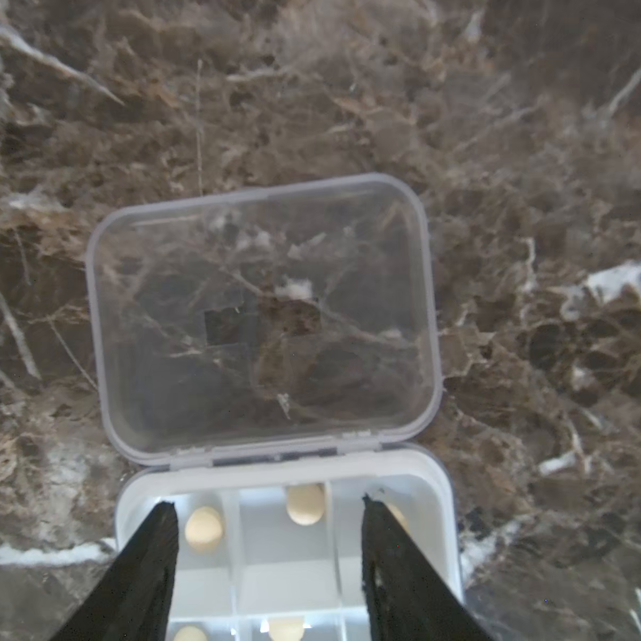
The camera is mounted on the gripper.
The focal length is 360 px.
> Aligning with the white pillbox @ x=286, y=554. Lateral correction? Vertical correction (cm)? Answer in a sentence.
Adjust 0.6cm to the right and 2.6cm down.
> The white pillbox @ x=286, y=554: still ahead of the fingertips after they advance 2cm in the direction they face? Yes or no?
no
